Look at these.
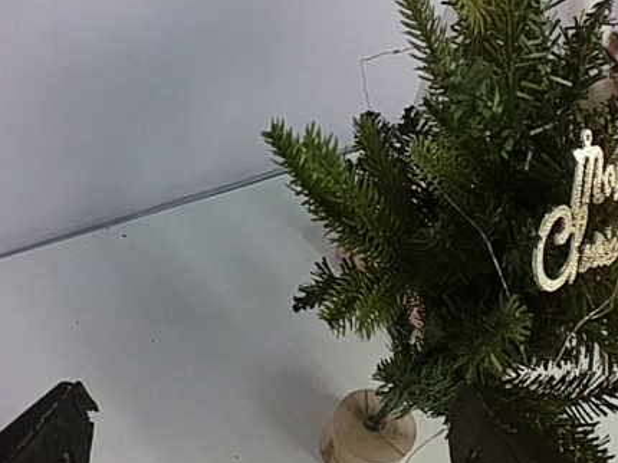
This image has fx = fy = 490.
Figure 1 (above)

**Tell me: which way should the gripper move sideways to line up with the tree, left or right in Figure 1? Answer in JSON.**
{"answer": "right"}

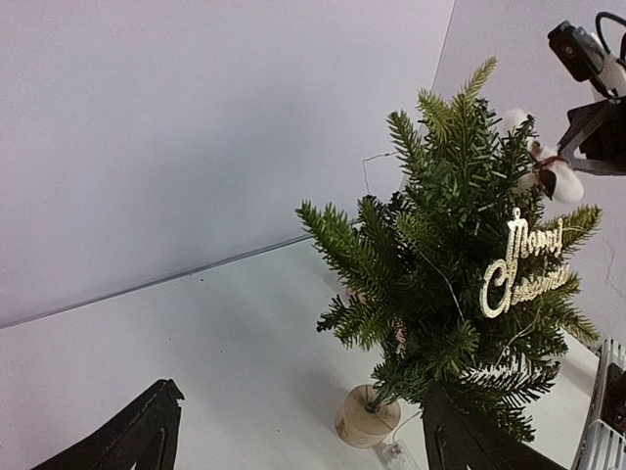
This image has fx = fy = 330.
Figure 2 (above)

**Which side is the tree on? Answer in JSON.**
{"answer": "right"}

